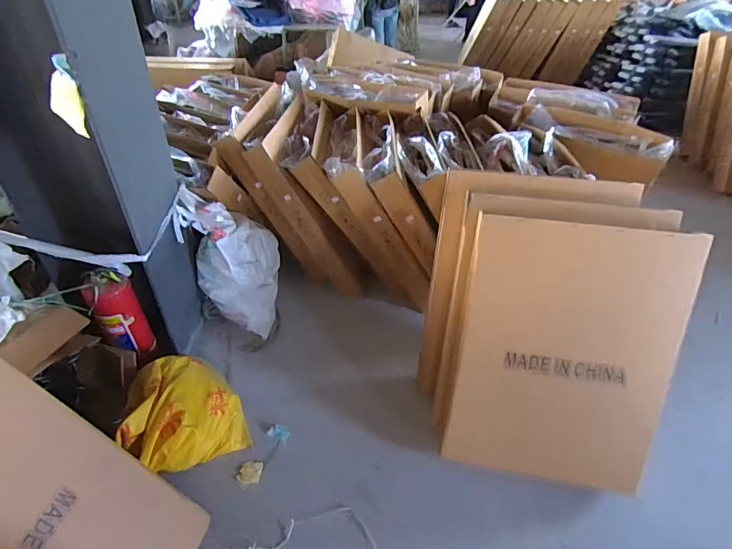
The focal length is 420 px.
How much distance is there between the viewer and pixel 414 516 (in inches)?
54.47

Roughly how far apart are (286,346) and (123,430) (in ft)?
2.45

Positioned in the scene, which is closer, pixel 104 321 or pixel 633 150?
pixel 104 321

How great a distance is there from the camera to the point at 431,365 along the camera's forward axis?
160.4cm

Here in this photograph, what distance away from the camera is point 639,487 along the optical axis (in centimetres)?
139.4

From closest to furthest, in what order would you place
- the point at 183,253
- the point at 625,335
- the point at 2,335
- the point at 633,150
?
the point at 2,335 → the point at 625,335 → the point at 183,253 → the point at 633,150

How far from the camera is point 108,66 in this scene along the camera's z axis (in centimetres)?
106.2

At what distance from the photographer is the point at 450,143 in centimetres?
174.3

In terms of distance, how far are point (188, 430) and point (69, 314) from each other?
558 mm

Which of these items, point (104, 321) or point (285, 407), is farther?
point (285, 407)

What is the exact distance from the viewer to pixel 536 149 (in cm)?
177.2

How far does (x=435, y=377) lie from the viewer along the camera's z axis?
5.185 feet

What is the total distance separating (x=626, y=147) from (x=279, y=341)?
5.511 ft

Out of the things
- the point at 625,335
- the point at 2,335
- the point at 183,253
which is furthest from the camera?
the point at 183,253

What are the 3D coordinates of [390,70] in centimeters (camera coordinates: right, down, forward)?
(11.8, -107.0, 220.2)

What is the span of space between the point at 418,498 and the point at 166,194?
134.6 centimetres

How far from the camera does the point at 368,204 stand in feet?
5.41

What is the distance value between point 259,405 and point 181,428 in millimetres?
395

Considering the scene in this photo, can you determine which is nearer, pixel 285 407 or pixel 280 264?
pixel 285 407

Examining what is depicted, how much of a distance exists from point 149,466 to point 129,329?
49.1 cm

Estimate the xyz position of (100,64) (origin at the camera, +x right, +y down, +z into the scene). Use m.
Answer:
(-0.702, -0.553, 1.034)

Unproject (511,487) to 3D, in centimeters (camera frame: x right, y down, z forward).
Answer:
(47.1, 70.1, 144.9)

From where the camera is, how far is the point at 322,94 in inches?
81.03
